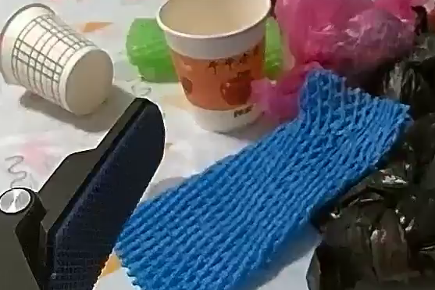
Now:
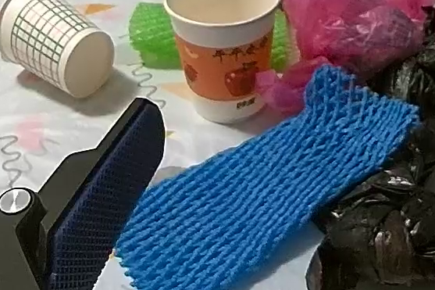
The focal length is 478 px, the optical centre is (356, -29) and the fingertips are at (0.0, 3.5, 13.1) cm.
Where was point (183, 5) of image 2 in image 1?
[176, 18]
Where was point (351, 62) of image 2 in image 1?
[343, 66]
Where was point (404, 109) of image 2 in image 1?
[396, 109]
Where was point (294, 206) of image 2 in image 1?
[293, 210]
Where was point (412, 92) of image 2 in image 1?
[404, 92]
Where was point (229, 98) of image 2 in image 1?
[225, 107]
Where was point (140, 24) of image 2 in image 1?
[136, 40]
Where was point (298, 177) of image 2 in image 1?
[296, 180]
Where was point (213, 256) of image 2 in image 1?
[216, 262]
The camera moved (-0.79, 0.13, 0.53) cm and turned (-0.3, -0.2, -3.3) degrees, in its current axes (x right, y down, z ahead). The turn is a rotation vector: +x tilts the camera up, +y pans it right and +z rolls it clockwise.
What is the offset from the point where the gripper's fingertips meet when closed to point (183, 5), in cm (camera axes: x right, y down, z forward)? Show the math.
In image 1: (176, 18)
Lens distortion: too large to triangulate
Depth by eye ≈ 29.5 cm
Right of the camera ≈ -11.2 cm
Down from the camera ≈ 2.2 cm
Offset = (right, down, depth) - fingertips = (-11.2, 2.2, 29.5) - (0.0, 3.5, 13.1) = (-11.2, -1.3, 16.4) cm
Between the fingers? no
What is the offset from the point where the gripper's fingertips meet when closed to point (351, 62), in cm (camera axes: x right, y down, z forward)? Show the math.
In image 1: (343, 66)
Lens distortion: too large to triangulate
Depth by eye ≈ 30.4 cm
Right of the camera = (x - centre x) * depth / focal length = (351 - 356) * 30.4 / 478 = -0.3 cm
Down from the camera = (y - centre y) * depth / focal length = (62 - (-29)) * 30.4 / 478 = 5.8 cm
Offset = (right, down, depth) - fingertips = (-0.3, 5.8, 30.4) - (0.0, 3.5, 13.1) = (-0.3, 2.3, 17.3) cm
Between the fingers? no
